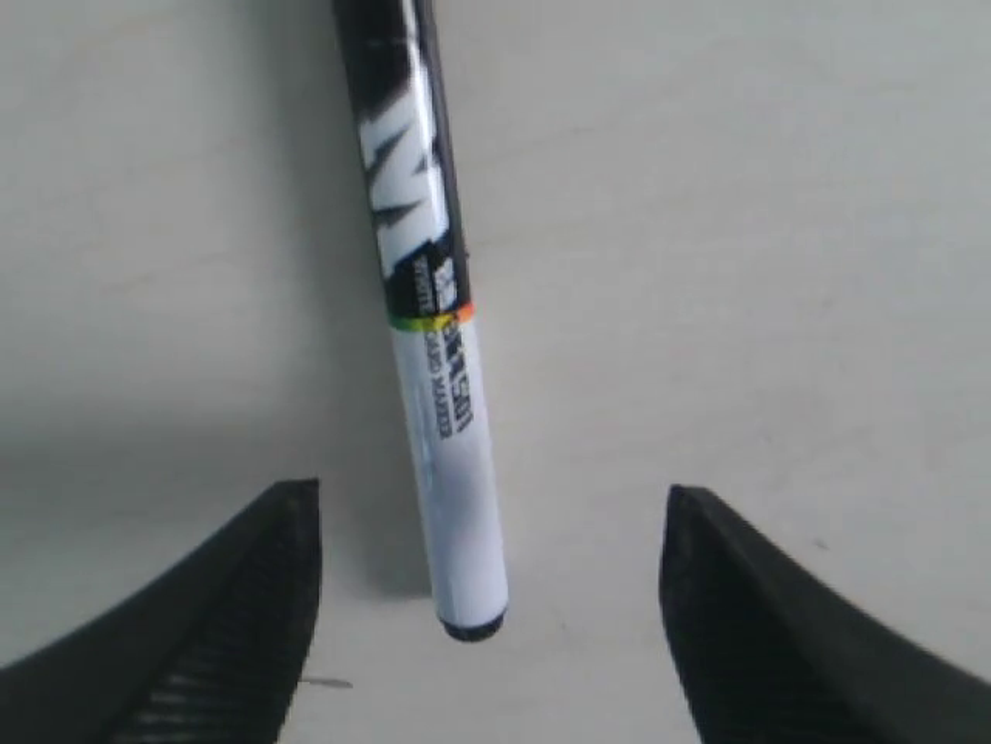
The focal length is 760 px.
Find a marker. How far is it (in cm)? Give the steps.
Pixel: (445, 436)
Edge pixels: (391, 322), (472, 311)
Apparent size = sqrt((472 - 391)^2 + (322 - 311)^2) = 82 px
Real size: about 1.4 cm
Depth = focal length * real size / apparent size = 760 * 1.4 / 82 = 13.0 cm
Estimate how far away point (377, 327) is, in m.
0.141
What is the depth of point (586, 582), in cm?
16.7
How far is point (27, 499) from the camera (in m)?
0.151
